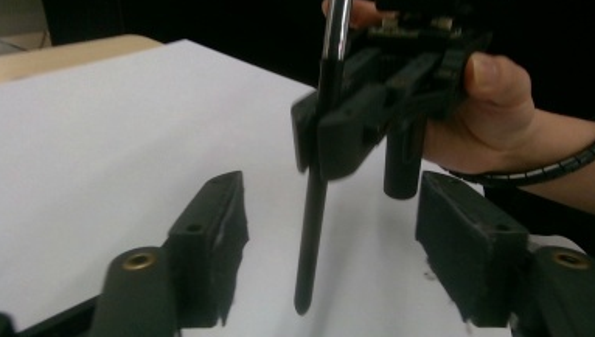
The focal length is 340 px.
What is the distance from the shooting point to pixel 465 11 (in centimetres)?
18.4

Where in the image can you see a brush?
(313, 222)

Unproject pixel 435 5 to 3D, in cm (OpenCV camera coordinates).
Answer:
(7.2, -8.5, 17.6)

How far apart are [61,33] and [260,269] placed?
1.353 metres

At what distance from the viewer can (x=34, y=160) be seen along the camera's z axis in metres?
0.260

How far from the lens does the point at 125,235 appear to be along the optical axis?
0.224m

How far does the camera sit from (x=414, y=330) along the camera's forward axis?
0.220 meters

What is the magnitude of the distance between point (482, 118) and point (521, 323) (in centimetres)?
16.2

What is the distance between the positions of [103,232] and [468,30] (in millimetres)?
252

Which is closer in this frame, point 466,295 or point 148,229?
point 466,295

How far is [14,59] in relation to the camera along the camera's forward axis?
0.418 m

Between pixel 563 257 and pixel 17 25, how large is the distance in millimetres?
1923

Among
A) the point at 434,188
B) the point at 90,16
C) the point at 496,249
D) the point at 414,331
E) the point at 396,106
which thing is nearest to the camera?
the point at 496,249

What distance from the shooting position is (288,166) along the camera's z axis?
13.35 inches

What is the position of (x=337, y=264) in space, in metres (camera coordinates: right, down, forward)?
(0.030, 0.072, 0.251)

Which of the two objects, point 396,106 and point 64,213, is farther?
point 64,213

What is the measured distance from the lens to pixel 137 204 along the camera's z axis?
0.250m

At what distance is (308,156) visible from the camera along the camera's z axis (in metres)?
0.118
